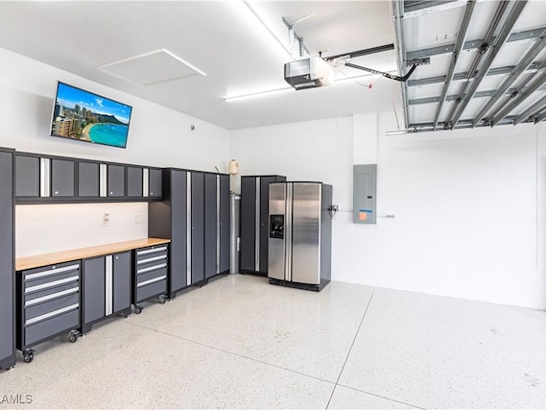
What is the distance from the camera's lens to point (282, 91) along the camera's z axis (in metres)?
4.07

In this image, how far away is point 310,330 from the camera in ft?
11.1

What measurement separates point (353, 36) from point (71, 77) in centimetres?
338

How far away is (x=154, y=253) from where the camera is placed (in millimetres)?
4083

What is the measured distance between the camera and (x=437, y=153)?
15.1 ft

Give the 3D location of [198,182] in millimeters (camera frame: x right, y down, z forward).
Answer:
(-1274, -376, 4865)

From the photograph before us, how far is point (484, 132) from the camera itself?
4299 mm

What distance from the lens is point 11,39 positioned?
2.80 metres

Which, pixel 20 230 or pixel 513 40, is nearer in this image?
pixel 513 40

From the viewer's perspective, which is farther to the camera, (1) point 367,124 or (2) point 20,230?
(1) point 367,124

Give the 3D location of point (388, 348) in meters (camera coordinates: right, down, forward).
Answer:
(1.20, 1.49, 2.99)

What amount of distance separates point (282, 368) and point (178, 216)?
2.77 meters

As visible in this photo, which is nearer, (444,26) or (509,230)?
(444,26)

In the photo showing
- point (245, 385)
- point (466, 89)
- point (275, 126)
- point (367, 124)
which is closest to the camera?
point (245, 385)

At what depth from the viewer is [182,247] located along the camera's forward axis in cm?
456

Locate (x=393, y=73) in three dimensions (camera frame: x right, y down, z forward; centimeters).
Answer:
(144, -157, 342)

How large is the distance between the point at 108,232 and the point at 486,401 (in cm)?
451

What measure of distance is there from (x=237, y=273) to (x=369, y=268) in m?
2.60

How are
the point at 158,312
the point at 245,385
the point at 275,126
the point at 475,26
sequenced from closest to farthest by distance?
the point at 475,26 < the point at 245,385 < the point at 158,312 < the point at 275,126

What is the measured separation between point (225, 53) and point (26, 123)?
233 cm

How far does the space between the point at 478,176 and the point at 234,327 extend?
4.16 metres

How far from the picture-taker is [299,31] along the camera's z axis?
8.63 ft

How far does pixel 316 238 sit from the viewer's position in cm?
485
